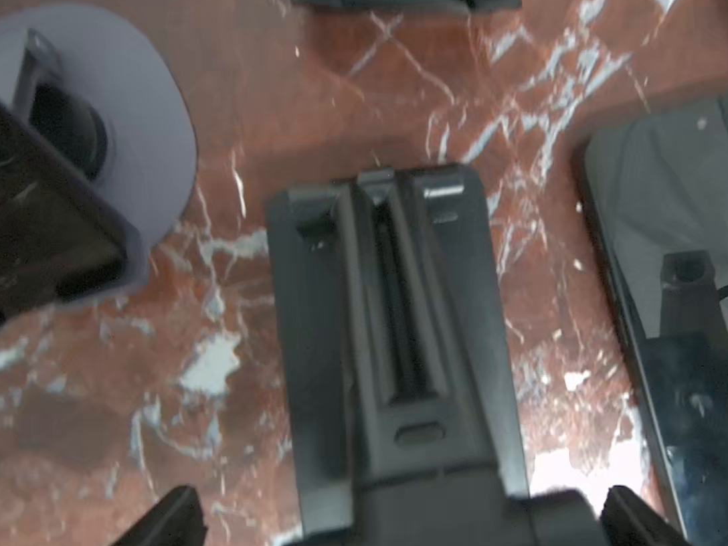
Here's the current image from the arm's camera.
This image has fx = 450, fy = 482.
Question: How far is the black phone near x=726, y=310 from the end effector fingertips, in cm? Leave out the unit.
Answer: 12.8

